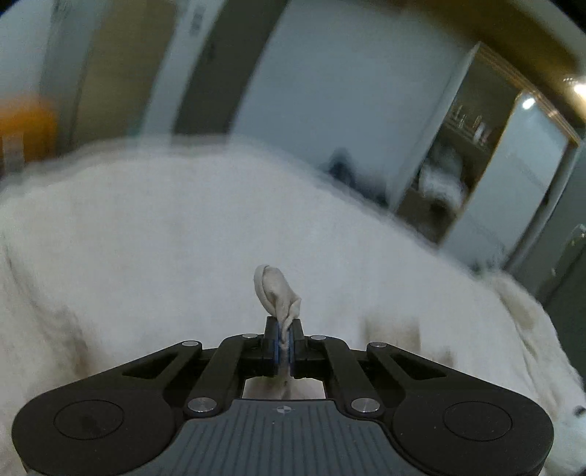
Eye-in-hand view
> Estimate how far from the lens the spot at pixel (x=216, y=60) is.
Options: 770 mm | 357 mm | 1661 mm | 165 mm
1661 mm
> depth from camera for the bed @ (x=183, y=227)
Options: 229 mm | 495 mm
495 mm
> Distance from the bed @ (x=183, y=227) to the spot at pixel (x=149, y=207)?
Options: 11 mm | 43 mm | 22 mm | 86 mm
86 mm
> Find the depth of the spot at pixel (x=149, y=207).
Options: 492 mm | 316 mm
492 mm
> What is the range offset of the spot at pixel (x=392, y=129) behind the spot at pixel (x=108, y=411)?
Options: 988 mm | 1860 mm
1860 mm
